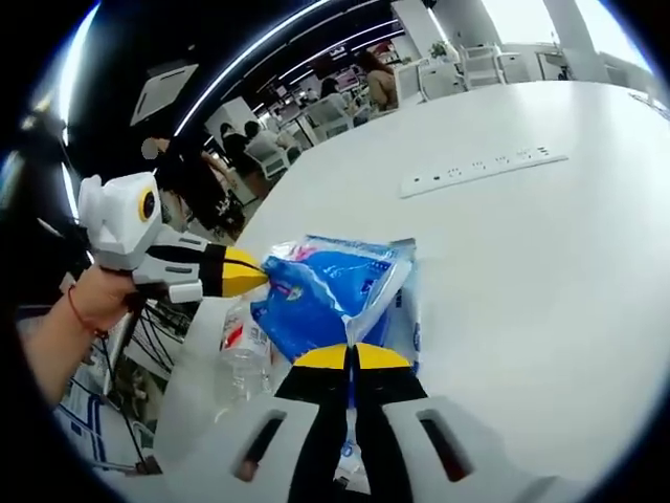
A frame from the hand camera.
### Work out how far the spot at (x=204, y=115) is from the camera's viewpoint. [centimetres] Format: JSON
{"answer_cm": 357.4}

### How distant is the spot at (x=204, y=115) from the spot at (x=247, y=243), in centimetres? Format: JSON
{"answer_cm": 515.6}

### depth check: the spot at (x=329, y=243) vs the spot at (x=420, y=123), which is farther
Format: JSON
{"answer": "spot at (x=420, y=123)"}

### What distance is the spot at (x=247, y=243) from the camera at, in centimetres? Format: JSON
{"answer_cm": 49.3}

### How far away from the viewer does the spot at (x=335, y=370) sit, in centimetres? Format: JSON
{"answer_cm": 8.1}

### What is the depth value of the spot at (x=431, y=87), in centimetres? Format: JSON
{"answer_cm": 207.0}

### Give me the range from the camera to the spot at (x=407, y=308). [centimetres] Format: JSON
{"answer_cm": 18.3}

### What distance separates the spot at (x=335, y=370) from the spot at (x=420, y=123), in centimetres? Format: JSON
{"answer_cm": 61.4}

